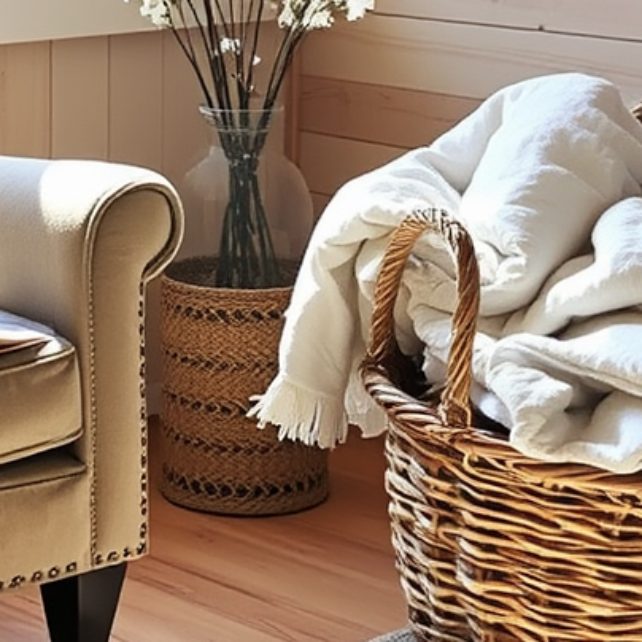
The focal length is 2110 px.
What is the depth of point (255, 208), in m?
3.080
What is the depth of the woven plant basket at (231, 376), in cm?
303.7
